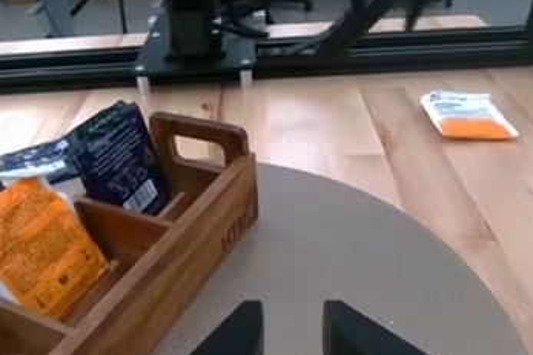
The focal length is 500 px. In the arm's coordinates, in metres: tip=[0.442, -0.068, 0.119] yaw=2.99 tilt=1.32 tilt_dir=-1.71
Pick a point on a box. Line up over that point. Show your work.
Box: pixel (146, 300)
Spot straight below the gripper: below the image
Error right in the image ~ -0.063 m
Error up in the image ~ 0.101 m
Image right, in the arm's axes = (cos(yaw), sin(yaw)) = (cos(2.99), sin(2.99)) = (-0.989, 0.151)
Image up, in the arm's axes = (-sin(yaw), cos(yaw)) = (-0.151, -0.989)
Move = error right * image right + error up * image up = -0.063 * (-0.989, 0.151) + 0.101 * (-0.151, -0.989) = (0.047, -0.109) m
New position = tip + move = (0.442, -0.068) + (0.047, -0.109) = (0.489, -0.177) m
Distance to move = sqrt(0.047**2 + (-0.109)**2) = 0.119 m
Lined up to begin with (within 0.02 m)? 0.119 >= 0.02, so no
